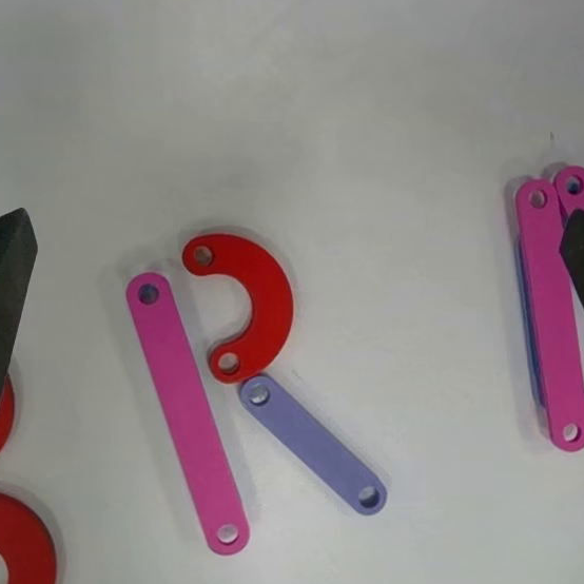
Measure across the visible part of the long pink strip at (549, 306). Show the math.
True size: about 13.0 cm
Edges: (533, 179), (569, 450)
Size in pixels = sqrt((569 - 533)^2 + (450 - 179)^2) = 273 px
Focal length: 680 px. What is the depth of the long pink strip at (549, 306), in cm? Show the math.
Depth = focal length * true size / size in pixels = 680 * 13.0 / 273 = 32.4 cm
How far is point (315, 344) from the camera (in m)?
0.321
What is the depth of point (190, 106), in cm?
31.8
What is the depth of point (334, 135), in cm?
32.4
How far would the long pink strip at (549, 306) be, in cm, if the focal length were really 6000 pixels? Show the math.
Depth = focal length * true size / size in pixels = 6000 * 13.0 / 273 = 285.7 cm
